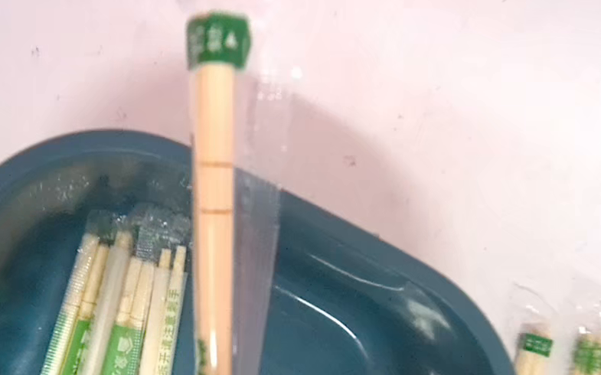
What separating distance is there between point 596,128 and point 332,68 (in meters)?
0.10

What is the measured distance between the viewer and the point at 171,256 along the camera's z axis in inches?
7.21

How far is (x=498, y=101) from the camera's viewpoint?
22.2 cm

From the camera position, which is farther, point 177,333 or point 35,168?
point 177,333

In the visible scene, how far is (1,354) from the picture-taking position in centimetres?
16.1

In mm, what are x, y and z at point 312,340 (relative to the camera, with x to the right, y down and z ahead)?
(4, 54, 190)

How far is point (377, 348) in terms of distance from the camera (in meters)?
0.19

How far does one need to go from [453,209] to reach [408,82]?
0.05 m

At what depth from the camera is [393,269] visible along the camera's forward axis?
139 mm

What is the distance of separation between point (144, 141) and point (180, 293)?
7.0cm

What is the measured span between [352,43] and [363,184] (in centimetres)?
5.0

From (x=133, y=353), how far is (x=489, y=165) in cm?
15.0

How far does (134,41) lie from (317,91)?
70 millimetres

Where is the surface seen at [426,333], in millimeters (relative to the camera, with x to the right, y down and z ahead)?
(37, 42, 160)

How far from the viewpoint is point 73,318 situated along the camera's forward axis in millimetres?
169

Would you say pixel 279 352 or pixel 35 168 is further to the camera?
pixel 279 352

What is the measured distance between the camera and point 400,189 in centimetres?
20.7

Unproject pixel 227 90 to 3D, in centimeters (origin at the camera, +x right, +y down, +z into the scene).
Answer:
(-1.2, -1.4, 8.5)

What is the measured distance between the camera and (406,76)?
215mm

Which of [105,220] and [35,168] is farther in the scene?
[105,220]

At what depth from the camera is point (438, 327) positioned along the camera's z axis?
15.2 centimetres
